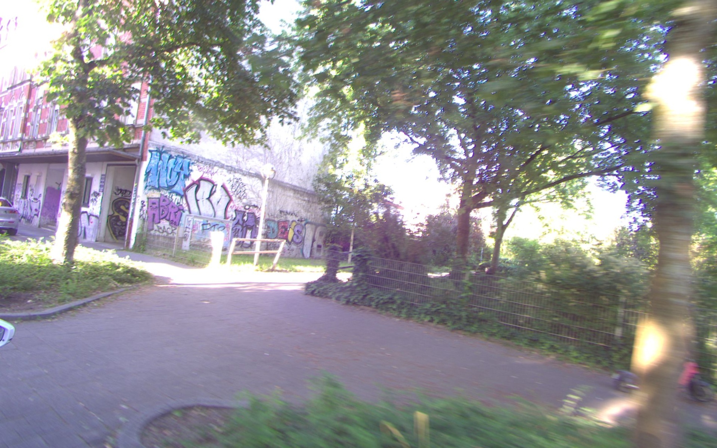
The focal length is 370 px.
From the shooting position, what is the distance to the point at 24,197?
72.4 ft

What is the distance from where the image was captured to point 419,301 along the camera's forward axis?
27.1 ft

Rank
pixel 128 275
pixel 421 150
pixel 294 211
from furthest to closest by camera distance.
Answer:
pixel 294 211 > pixel 128 275 > pixel 421 150

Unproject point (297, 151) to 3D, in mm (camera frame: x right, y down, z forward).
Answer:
(-3620, -4542, 21089)

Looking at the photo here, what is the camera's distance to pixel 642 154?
2.35 m

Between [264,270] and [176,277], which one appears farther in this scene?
[264,270]

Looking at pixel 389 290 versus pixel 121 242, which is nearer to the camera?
pixel 389 290

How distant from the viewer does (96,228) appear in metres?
16.1

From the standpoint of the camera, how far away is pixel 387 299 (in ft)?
26.5

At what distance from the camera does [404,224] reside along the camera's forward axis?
9.05 m

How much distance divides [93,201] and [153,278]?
10.4m

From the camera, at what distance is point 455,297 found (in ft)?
24.3

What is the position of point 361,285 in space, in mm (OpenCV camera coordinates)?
(38, 1151, 8515)

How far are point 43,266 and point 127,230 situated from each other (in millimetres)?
8294

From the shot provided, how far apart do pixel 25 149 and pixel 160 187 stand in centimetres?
1448

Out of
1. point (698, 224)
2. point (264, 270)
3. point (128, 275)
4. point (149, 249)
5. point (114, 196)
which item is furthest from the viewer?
point (114, 196)

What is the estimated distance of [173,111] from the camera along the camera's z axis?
24.5ft

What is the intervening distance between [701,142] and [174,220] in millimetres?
16486

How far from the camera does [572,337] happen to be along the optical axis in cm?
653

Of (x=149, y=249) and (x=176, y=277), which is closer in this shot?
(x=176, y=277)

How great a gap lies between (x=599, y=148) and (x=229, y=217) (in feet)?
54.6

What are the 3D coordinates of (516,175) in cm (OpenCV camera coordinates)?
(422, -151, 995)

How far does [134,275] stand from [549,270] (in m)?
8.55
